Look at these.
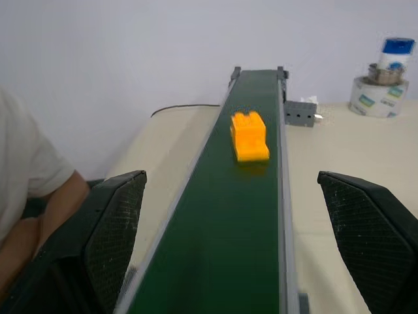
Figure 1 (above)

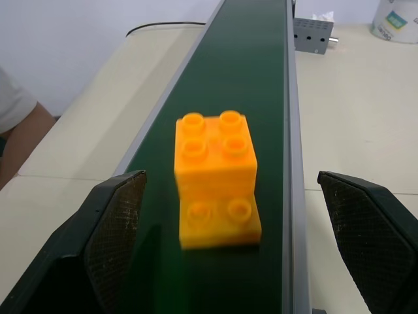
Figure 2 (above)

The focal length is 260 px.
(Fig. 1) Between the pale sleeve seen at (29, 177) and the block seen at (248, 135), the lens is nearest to the block.
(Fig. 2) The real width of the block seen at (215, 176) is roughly 2.9 centimetres.
